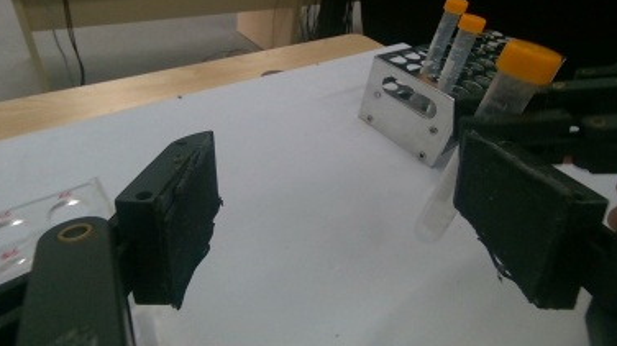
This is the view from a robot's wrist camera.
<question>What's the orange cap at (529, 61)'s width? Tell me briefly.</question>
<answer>The orange cap at (529, 61): about 1.5 centimetres.</answer>
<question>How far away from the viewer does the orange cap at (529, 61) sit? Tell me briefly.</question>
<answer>13.8 centimetres.</answer>
